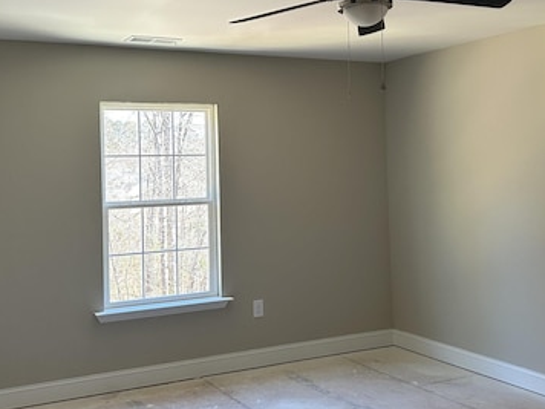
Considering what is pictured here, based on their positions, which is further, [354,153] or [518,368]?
[354,153]

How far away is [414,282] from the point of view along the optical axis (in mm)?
5559

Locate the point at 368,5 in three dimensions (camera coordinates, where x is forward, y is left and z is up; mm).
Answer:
(2708, -365, 759)

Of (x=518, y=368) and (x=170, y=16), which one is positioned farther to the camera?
(x=518, y=368)

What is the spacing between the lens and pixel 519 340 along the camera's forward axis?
4.65m

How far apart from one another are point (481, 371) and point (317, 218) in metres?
1.58

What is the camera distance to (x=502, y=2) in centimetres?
263

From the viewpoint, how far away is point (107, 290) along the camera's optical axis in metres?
4.81

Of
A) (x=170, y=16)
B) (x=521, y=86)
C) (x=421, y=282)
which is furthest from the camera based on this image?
(x=421, y=282)

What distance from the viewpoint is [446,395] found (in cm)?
450

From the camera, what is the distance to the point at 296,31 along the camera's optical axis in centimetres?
427

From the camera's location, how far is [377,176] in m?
5.72

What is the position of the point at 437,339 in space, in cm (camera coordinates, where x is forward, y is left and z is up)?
(535, -121, -99)

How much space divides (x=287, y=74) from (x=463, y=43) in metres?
1.28

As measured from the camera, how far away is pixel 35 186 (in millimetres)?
4532

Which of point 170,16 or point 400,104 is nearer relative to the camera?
point 170,16

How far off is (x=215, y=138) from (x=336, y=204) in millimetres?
1099

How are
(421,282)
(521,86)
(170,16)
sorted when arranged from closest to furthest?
(170,16)
(521,86)
(421,282)

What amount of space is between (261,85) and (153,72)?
0.81m

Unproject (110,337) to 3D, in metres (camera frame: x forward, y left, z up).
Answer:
(4.77, 1.06, -0.87)

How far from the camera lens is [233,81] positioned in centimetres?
513

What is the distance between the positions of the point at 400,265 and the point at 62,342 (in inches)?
102

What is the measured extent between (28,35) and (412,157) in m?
2.88
